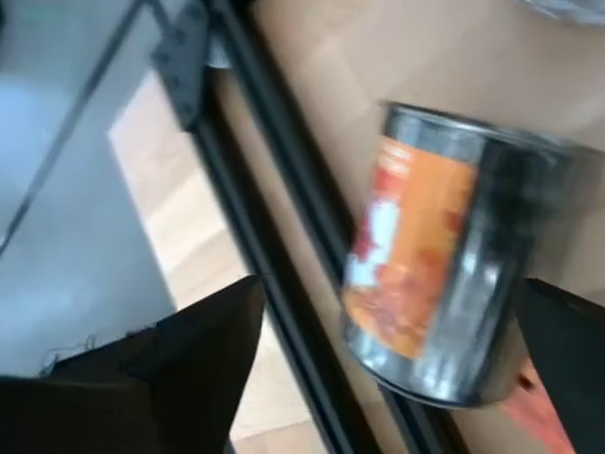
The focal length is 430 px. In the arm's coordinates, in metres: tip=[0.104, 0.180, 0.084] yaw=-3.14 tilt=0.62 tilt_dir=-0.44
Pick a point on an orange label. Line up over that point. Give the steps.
Orange label: pixel (446, 255)
Spot straight below the gripper: (428, 276)
Offset right in the image ≈ 0.005 m
Offset up in the image ≈ 0.007 m
Image right, in the arm's axes = (cos(yaw), sin(yaw)) = (cos(-3.14), sin(-3.14)) = (-1.000, -0.002)
Image up, in the arm's axes = (-sin(yaw), cos(yaw)) = (0.002, -1.000)
Move = offset right · image right + offset up · image up = 0.005 · (-1.000, -0.002) + 0.007 · (0.002, -1.000) = (-0.005, -0.007) m
New position = tip + move = (0.104, 0.180) + (-0.005, -0.007) = (0.099, 0.173) m
Distance to move = √((-0.005)² + (-0.007)²) = 0.009 m
Lined up before moving (within 0.02 m)? 0.009 < 0.02, so yes
